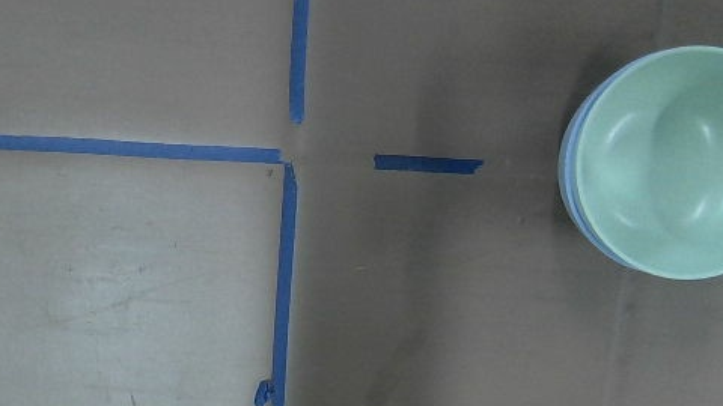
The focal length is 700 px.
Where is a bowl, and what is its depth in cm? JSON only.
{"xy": [654, 143], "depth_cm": 46.0}
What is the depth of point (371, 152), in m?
0.473
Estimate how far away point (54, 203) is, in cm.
47.9
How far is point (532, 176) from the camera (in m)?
0.477
